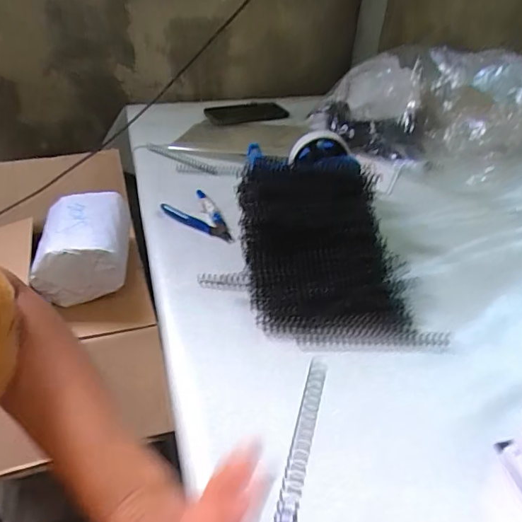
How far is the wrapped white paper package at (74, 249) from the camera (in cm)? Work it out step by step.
Edge pixels: (79, 193), (79, 304)
Actual size across the view: about 16.8 cm
Size in pixels = 304 - 193 = 111 px
Focal length: about 440 px
Depth = focal length * actual size / size in pixels = 440 * 16.8 / 111 = 66.6 cm
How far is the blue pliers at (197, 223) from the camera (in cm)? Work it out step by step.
Edge pixels: (160, 207), (234, 239)
Actual size across the view: about 11.1 cm
Size in pixels = sqrt((234 - 160)^2 + (239 - 207)^2) = 81 px
Depth = focal length * actual size / size in pixels = 440 * 11.1 / 81 = 60.3 cm
